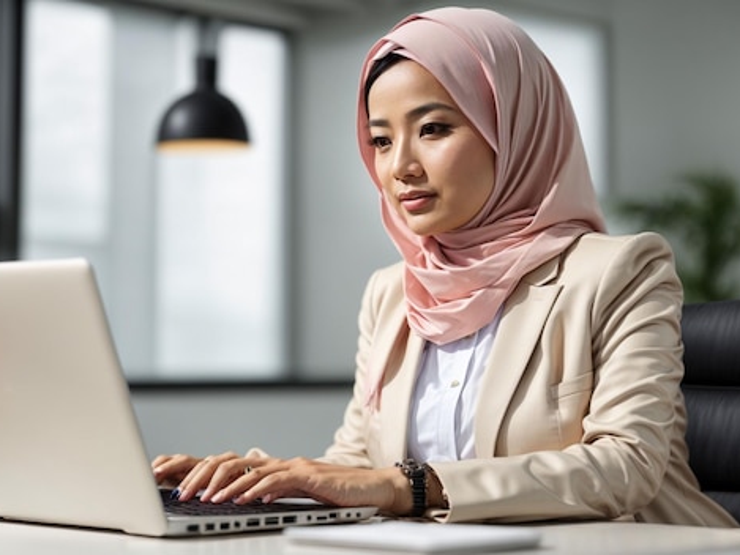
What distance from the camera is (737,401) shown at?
7.15ft

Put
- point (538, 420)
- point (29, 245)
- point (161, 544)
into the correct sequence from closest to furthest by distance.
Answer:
point (161, 544)
point (538, 420)
point (29, 245)

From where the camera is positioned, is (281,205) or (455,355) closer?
(455,355)

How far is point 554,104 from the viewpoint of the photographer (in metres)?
2.07

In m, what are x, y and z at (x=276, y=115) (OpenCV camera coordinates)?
(-0.46, -0.79, 7.07)

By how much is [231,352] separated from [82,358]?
18.2 feet

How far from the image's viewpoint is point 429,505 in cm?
160

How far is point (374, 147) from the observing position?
2061mm

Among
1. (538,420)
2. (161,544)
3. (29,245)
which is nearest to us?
(161,544)

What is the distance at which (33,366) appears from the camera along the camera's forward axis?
1.42 m

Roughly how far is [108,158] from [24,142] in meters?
0.40

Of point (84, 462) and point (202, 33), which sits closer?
point (84, 462)

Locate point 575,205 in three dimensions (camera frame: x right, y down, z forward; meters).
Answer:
(0.29, -0.10, 2.00)

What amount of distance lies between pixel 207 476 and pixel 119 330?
5063 mm

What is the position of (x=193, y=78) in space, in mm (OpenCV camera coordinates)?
(-824, -931, 6723)

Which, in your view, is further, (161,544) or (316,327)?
(316,327)

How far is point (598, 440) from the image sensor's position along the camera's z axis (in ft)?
5.67

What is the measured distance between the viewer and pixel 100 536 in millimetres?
1416

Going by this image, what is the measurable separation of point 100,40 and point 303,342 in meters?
1.77

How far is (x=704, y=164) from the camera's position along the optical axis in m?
7.17

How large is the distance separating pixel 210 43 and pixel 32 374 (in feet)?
17.1

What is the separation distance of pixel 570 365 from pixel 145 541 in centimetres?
67

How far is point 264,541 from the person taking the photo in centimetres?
136
